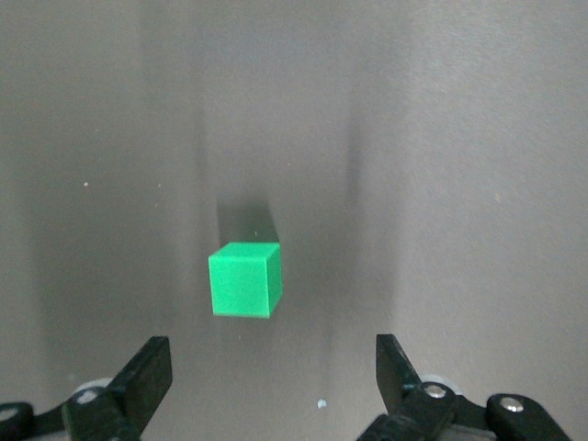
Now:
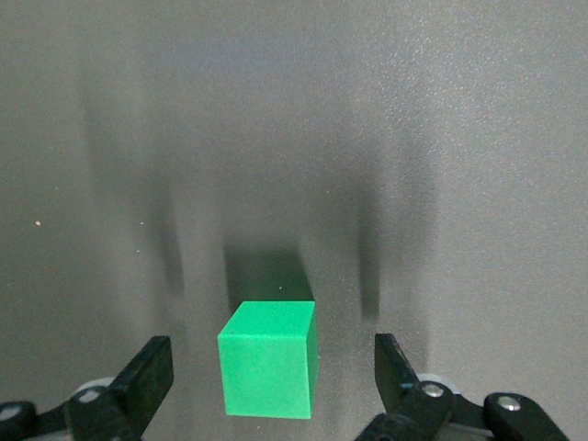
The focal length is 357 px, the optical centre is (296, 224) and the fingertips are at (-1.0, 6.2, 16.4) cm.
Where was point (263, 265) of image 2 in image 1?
[243, 216]
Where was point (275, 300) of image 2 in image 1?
[251, 242]
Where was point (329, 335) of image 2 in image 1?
[291, 270]
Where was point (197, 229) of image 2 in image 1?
[198, 188]
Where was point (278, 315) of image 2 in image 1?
[251, 249]
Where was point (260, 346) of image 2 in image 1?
[237, 266]
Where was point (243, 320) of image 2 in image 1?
[226, 250]
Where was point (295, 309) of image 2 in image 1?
[264, 246]
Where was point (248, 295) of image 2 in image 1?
[233, 237]
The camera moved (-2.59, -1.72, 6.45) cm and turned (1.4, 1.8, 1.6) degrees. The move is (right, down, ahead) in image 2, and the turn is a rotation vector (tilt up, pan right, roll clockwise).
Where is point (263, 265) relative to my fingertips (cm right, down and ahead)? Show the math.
In image 1: (243, 216)
Lens distortion: small
With the camera's turn undone = (243, 216) rotated by (-1.4, -1.8, -1.6) degrees = (231, 226)
Shift in y = 226 - 265 = -39 px
Pixels from centre = 226 - 224 = 2 px
Depth = (focal length * move down - pixels from centre * move ahead) / shift = (357 * (-1.72) - 2 * 6.45) / (-39) = (-614.04 - 12.9) / (-39) = -626.94 / (-39) = 16.1 cm
Right of the camera = (x - centre x) * depth / focal length = (263 - 296) * 16.1 / 357 = -1.5 cm
Down from the camera = (y - centre y) * depth / focal length = (265 - 224) * 16.1 / 357 = 1.8 cm
From the fingertips = (right, down, depth) - fingertips = (-1.5, 1.8, 16.1) - (-1.0, 6.2, 16.4) = (-0.5, -4.4, -0.3) cm
Between the fingers? no
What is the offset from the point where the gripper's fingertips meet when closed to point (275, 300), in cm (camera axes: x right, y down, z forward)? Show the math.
In image 1: (251, 242)
Lens distortion: small
With the camera's turn undone = (251, 242) rotated by (-1.4, -1.8, -1.6) degrees = (240, 252)
Shift in y = 252 - 300 = -48 px
Pixels from centre = 252 - 224 = 28 px
Depth = (focal length * move down - pixels from centre * move ahead) / shift = (357 * (-1.72) - 28 * 6.45) / (-48) = (-614.04 - 180.6) / (-48) = -794.64 / (-48) = 16.6 cm
Right of the camera = (x - centre x) * depth / focal length = (275 - 296) * 16.6 / 357 = -1.0 cm
Down from the camera = (y - centre y) * depth / focal length = (300 - 224) * 16.6 / 357 = 3.5 cm
From the fingertips = (right, down, depth) - fingertips = (-1.0, 3.5, 16.6) - (-1.0, 6.2, 16.4) = (0.0, -2.7, 0.2) cm
Between the fingers? no
